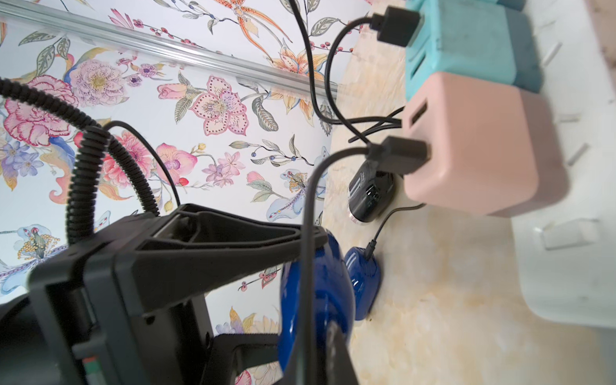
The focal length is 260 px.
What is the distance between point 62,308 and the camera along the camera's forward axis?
0.083 metres

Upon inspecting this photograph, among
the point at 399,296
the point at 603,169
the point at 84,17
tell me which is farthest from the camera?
the point at 84,17

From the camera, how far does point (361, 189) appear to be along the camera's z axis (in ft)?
0.905

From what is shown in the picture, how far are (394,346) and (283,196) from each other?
0.506 m

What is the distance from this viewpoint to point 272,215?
2.196 ft

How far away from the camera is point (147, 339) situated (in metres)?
0.091

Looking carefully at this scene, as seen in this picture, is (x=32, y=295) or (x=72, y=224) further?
(x=72, y=224)

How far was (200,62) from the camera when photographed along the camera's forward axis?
0.719 m

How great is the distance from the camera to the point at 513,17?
0.108 meters

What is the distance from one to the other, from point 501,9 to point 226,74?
0.744 m

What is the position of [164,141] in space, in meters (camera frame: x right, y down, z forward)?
(-0.354, -0.117, 0.666)

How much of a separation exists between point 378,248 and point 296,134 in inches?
20.34

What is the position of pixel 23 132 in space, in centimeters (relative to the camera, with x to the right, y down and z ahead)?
(-63.5, -12.5, 61.0)

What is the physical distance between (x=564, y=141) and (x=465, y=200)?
0.038 metres

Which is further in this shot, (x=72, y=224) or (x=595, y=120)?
(x=72, y=224)

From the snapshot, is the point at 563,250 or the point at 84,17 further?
the point at 84,17

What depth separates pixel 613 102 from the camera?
2.99 inches

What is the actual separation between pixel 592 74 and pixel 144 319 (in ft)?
0.552

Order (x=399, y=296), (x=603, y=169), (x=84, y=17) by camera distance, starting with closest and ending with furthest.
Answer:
(x=603, y=169) → (x=399, y=296) → (x=84, y=17)

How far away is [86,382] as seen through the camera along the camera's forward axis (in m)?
0.085

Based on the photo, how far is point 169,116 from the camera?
0.685 m

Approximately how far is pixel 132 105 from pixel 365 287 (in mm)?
713

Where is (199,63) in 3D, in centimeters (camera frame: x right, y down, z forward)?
(-29.0, -32.4, 72.1)
